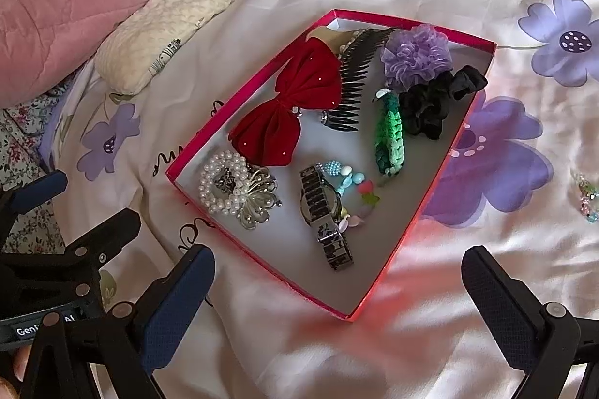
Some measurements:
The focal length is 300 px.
Euclidean the watch @ [324, 216]–the black scrunchie @ [441, 101] (m):
0.12
the black comb z-depth (m):
0.25
est. distance the purple scrunchie @ [417, 53] to the red velvet bow @ [310, 79] (m):
0.10
